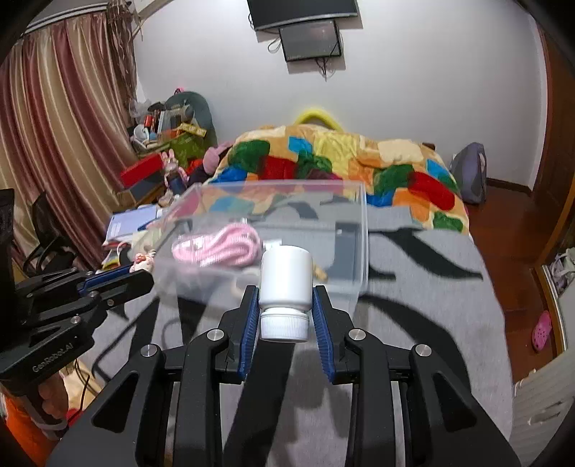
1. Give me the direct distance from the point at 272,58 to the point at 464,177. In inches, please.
64.6 in.
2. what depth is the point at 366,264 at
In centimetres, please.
16.0 cm.
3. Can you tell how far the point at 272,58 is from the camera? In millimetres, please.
1237 mm.
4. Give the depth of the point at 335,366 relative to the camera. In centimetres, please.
6.6 cm.
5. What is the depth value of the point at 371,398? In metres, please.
0.046 m.
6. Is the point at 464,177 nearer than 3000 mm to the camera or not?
Yes.
